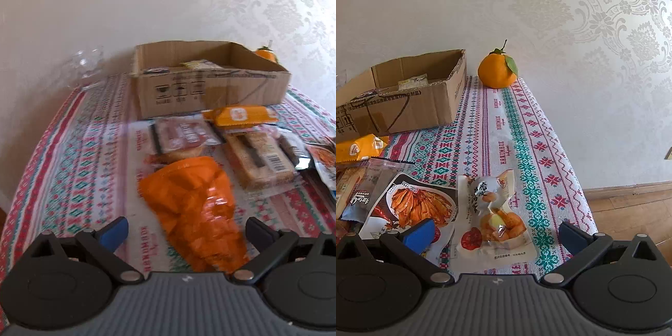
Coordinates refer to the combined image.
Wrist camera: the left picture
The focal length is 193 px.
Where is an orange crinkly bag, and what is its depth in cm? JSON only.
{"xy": [196, 204], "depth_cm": 13.0}
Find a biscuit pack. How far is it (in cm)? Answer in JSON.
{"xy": [259, 160], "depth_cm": 17.9}
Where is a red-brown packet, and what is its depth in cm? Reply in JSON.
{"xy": [186, 136], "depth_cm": 19.2}
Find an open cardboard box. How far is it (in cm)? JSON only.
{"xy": [210, 87], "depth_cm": 24.6}
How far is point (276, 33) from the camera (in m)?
0.410
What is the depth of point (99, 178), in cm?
19.1
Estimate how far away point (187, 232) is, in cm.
12.4
